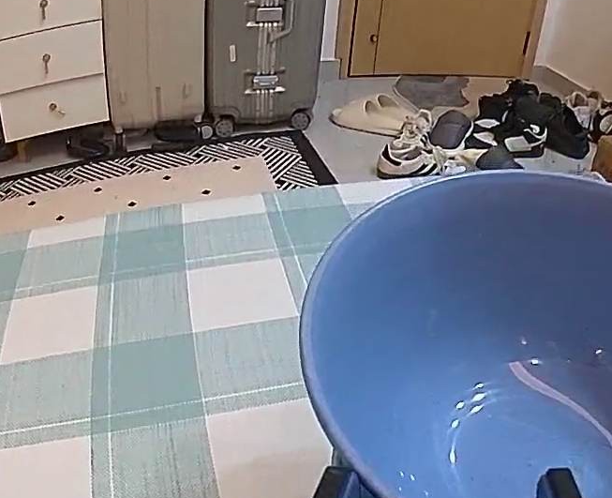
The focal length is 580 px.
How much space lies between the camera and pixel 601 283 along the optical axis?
22.5cm

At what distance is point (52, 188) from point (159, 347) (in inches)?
64.70

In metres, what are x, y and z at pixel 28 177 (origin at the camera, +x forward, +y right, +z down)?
(1.961, -1.044, -0.291)

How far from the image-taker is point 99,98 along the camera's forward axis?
196.3 cm

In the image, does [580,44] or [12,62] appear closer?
[12,62]

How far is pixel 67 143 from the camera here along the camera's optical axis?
6.736 feet

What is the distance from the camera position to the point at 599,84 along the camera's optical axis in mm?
2596

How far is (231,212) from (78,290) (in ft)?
0.636

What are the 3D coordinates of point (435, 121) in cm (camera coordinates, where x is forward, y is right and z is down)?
(233.9, 52.0, -54.3)

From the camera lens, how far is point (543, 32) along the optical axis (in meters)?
2.888

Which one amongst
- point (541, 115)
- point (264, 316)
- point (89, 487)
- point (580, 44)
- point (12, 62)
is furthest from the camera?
point (580, 44)

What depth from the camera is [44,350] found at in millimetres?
467

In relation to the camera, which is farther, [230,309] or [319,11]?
[319,11]

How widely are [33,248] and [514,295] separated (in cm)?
53.6

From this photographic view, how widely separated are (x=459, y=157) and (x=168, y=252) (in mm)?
1573

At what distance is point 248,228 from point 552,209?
417 mm

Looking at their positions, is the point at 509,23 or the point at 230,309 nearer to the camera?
the point at 230,309

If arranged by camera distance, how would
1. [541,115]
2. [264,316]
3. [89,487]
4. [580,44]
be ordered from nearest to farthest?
1. [89,487]
2. [264,316]
3. [541,115]
4. [580,44]

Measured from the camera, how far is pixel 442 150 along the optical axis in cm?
188.2

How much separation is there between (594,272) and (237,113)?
2018mm

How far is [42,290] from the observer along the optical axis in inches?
21.06

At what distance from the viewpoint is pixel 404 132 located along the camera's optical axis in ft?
6.864

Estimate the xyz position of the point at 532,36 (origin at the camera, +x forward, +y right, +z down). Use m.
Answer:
(2.895, 1.186, -1.232)
